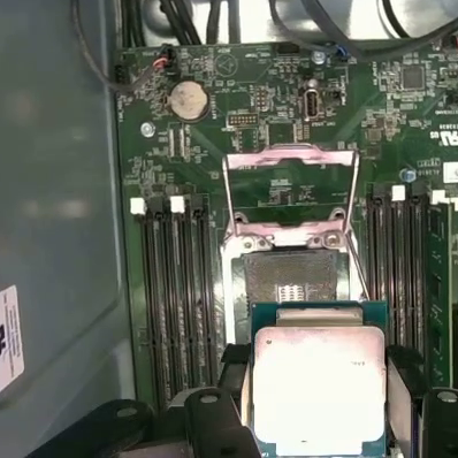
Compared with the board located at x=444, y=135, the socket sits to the left in the photo.
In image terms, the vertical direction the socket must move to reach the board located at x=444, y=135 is up.
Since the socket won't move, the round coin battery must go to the right in the image to meet it.
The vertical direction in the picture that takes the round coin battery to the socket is down.
